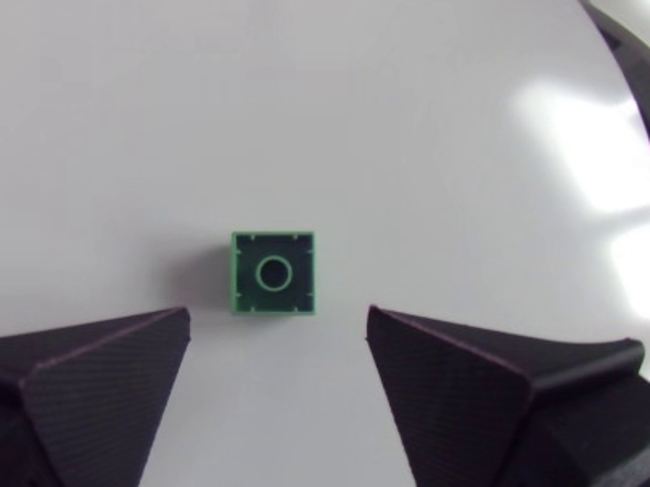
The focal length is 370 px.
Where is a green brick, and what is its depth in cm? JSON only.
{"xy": [271, 254], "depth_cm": 13.9}
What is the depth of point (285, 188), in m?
0.164
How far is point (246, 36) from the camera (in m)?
0.177
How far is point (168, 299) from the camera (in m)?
0.154
